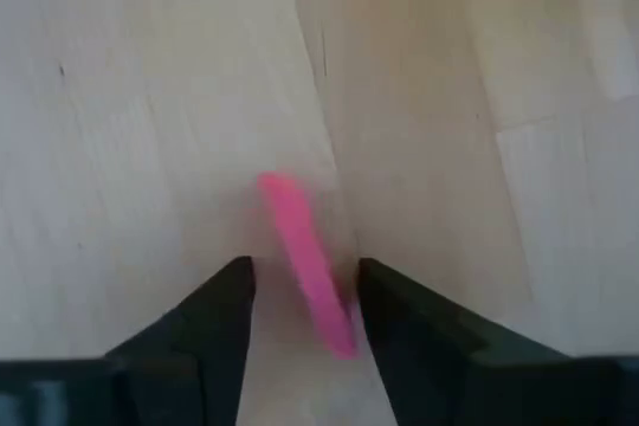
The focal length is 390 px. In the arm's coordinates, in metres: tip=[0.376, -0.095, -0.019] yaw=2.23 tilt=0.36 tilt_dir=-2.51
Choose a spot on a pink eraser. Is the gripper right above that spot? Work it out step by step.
Pink eraser: at (294, 237)
Going straight down, the gripper lands at: (311, 277)
Offset right in the image ≈ -0.006 m
Offset up in the image ≈ 0.012 m
Image right, in the arm's axes = (cos(yaw), sin(yaw)) = (cos(2.23), sin(2.23)) = (-0.612, 0.790)
Image up, in the arm's axes = (-sin(yaw), cos(yaw)) = (-0.790, -0.612)
Move = offset right × image right + offset up × image up = -0.006 × (-0.612, 0.790) + 0.012 × (-0.790, -0.612) = (-0.006, -0.012) m
Goal = tip + move = (0.376, -0.095) + (-0.006, -0.012) = (0.370, -0.107) m
Length of the move = √((-0.006)² + (-0.012)²) = 0.013 m
Lined up (within 0.02 m)? 0.013 < 0.02, so yes
